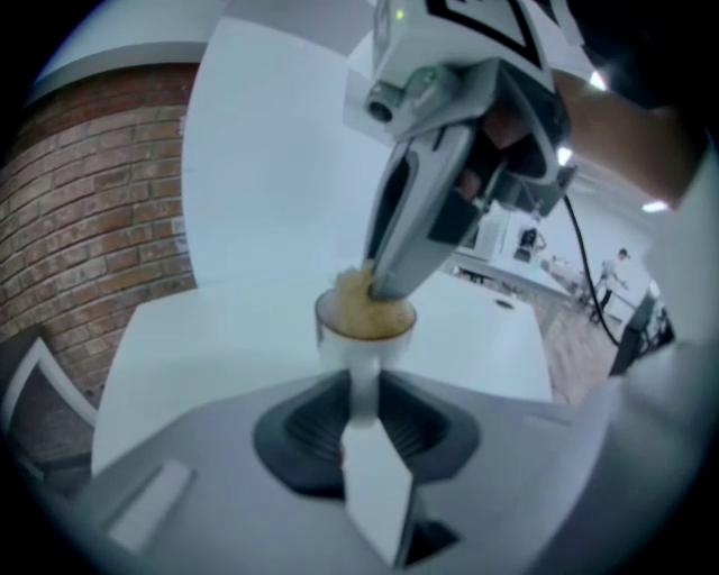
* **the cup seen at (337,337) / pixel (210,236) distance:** 403 mm
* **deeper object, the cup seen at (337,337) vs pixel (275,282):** Pixel (275,282)
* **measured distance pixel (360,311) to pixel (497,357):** 258 mm
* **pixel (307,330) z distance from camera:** 243 mm
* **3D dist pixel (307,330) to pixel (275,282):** 199 mm
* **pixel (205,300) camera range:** 270 mm
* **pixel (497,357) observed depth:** 210 mm
